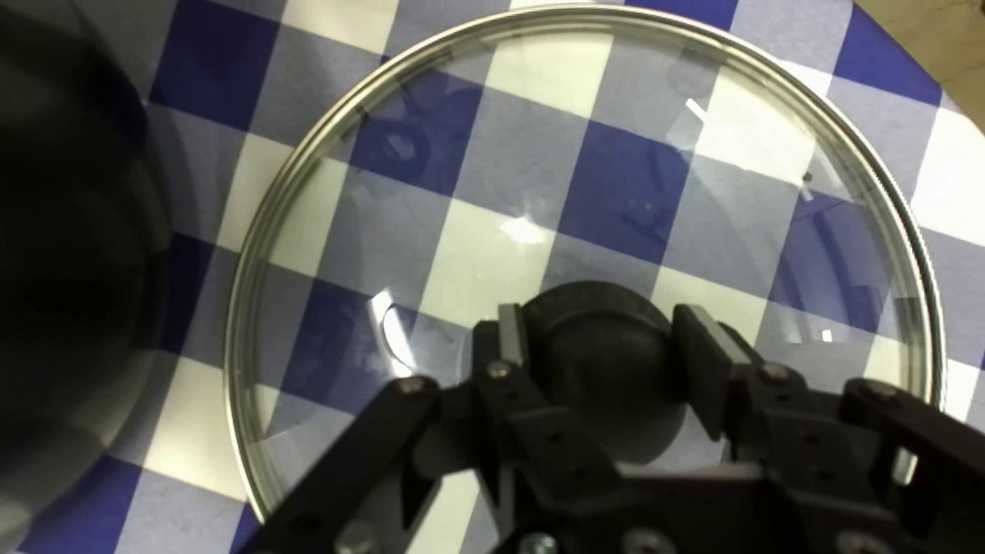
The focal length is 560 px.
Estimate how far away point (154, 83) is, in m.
0.21
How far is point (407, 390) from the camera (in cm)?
11.5
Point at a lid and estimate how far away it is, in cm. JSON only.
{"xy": [582, 143], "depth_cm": 20.8}
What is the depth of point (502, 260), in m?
0.21
